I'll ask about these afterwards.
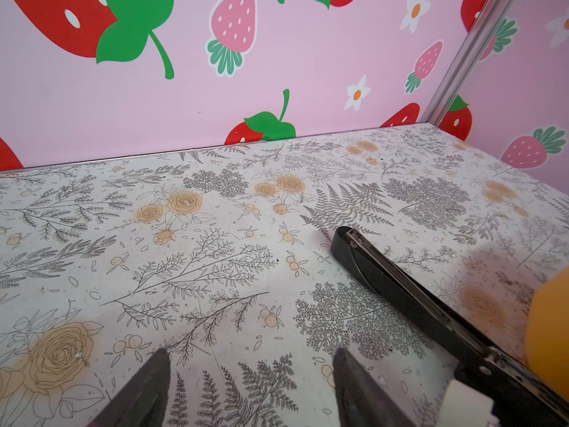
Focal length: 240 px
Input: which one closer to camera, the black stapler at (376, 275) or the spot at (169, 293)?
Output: spot at (169, 293)
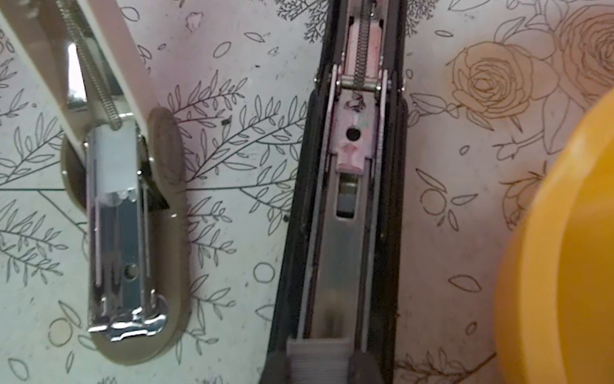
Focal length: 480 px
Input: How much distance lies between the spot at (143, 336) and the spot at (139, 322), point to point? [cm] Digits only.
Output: 0.4
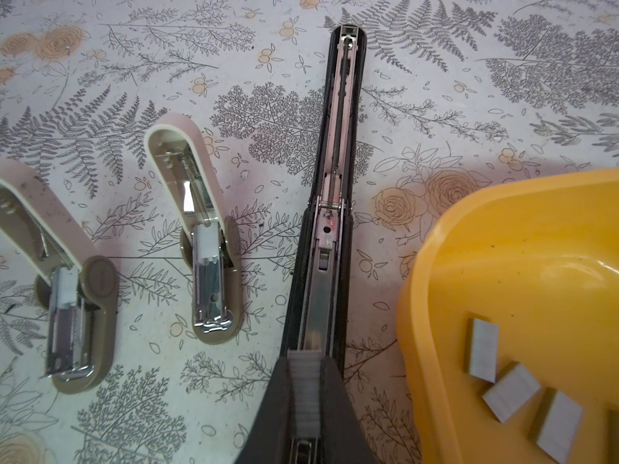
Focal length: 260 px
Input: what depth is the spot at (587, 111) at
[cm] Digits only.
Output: 19.6
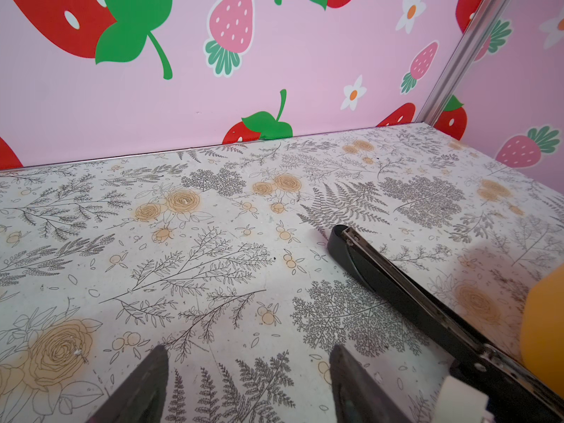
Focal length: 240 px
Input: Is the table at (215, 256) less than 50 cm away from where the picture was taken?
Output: Yes.
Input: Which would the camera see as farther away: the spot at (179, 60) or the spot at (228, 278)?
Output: spot at (179, 60)
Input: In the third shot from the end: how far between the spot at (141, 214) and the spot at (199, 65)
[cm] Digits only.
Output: 5.6
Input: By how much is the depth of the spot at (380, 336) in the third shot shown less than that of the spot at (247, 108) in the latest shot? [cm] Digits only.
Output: 26.4
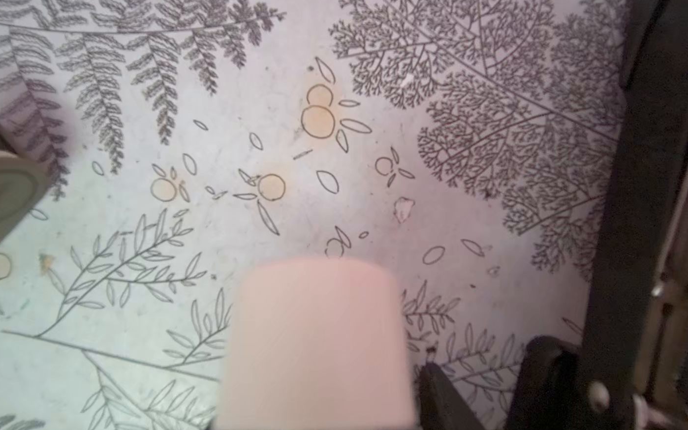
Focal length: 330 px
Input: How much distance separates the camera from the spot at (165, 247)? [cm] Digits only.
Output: 10.3
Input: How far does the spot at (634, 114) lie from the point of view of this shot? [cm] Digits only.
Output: 8.8
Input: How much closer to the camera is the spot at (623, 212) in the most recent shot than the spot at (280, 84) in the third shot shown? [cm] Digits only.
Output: 12.8
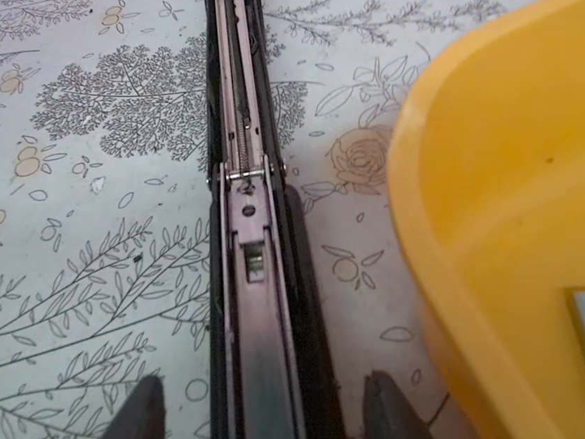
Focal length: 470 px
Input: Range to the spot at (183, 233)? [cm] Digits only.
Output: 16.9
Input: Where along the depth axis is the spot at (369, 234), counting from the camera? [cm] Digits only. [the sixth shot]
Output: 16.1
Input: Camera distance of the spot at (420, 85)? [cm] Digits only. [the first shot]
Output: 60.4
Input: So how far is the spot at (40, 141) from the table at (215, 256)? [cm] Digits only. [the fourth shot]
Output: 28.9
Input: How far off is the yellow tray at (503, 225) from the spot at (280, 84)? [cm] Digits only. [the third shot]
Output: 18.4
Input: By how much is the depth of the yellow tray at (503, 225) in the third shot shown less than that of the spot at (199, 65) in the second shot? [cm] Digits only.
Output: 4.2
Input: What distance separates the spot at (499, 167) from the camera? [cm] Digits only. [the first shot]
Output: 52.0
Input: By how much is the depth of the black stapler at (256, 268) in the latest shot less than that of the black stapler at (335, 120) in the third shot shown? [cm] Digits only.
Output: 3.1
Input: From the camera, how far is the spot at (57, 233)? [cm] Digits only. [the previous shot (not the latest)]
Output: 10.4
